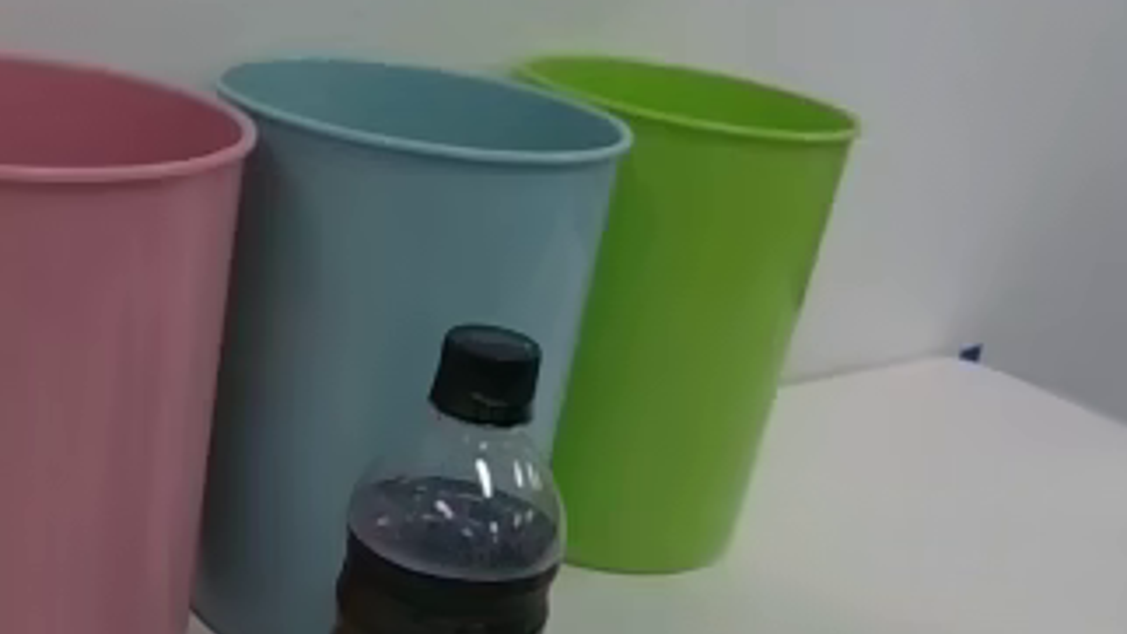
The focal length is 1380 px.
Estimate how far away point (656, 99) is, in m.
0.725
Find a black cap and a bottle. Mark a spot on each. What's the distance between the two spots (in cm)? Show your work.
Black cap: at (474, 373), depth ≈ 40.2 cm
Bottle: at (446, 576), depth ≈ 41.0 cm
Difference in the image plane ≈ 6.0 cm
Depth difference = 41.0 − 40.2 = 0.8 cm
Straight-line distance = √(difference in the image plane² + depth difference²) = √(6.0² + 0.8²) = 6.1 cm
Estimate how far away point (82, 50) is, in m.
0.550
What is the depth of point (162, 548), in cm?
47.1
